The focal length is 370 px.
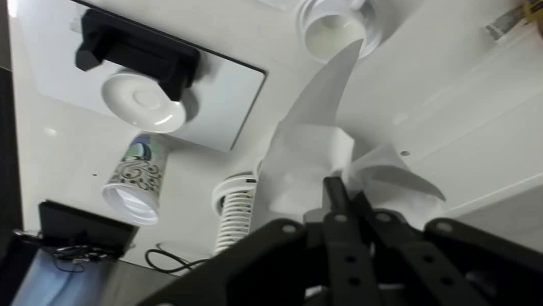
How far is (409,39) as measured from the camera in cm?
40.8

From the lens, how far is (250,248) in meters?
0.108

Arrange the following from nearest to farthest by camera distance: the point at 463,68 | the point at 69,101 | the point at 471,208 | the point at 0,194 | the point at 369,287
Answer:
the point at 369,287, the point at 463,68, the point at 471,208, the point at 69,101, the point at 0,194

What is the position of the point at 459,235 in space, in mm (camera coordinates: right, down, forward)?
(58, 25, 114)

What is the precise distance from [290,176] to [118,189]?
458 mm

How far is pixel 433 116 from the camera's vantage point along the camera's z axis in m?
0.500

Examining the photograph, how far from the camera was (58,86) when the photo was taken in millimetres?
554

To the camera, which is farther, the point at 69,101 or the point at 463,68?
the point at 69,101

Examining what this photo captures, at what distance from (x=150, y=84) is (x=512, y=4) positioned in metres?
0.433

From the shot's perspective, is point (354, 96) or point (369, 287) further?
point (354, 96)

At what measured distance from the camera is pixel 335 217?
0.127 metres

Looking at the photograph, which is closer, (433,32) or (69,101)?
(433,32)

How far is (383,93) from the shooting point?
18.92 inches

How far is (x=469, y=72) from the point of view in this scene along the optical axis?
0.432 meters

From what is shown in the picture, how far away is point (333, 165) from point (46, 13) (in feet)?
1.445

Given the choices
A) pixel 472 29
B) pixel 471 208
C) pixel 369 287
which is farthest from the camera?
pixel 471 208

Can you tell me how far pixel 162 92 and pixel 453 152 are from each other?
0.425 metres

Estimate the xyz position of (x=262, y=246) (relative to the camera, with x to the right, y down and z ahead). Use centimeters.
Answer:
(-0.3, 2.8, 10.9)

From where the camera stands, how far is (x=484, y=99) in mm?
461

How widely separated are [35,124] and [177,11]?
0.392 meters

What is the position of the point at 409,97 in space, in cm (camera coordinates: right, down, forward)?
(17.9, -7.2, 47.9)

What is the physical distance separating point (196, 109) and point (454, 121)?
36.3cm

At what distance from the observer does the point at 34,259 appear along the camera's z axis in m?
1.140
